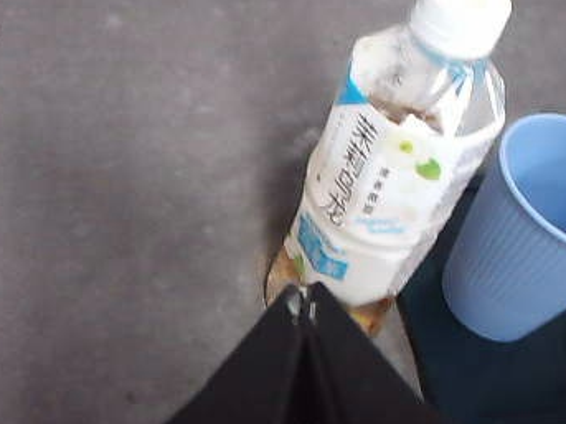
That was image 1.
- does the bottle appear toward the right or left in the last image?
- Right
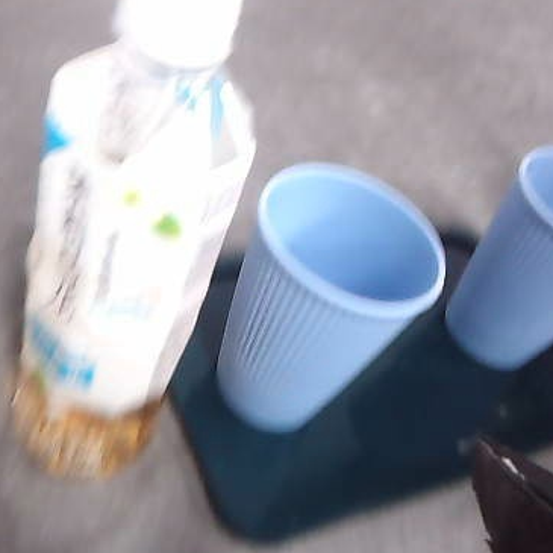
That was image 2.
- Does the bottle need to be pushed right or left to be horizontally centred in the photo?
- Right
